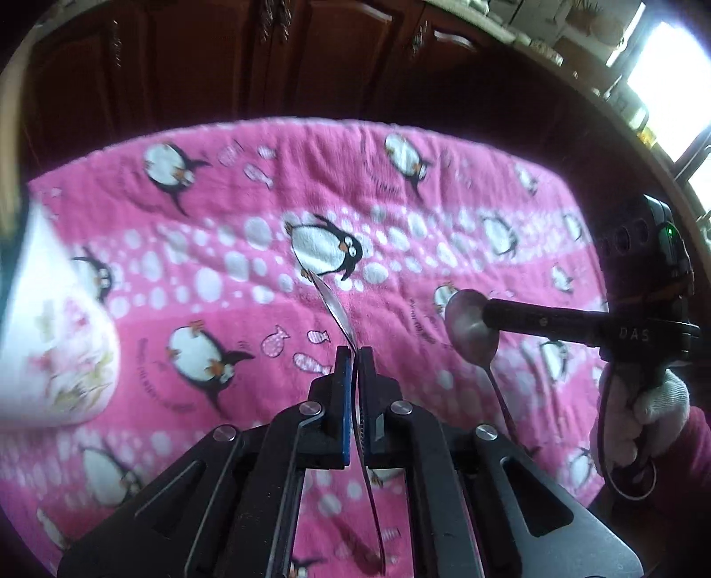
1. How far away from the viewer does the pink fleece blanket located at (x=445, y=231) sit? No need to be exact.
24 centimeters
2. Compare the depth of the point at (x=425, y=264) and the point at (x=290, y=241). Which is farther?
the point at (x=425, y=264)
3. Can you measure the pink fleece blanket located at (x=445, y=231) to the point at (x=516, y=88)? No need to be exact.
92 centimeters
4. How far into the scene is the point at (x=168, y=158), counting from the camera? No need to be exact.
15 centimeters
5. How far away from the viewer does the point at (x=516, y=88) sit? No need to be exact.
64 centimeters
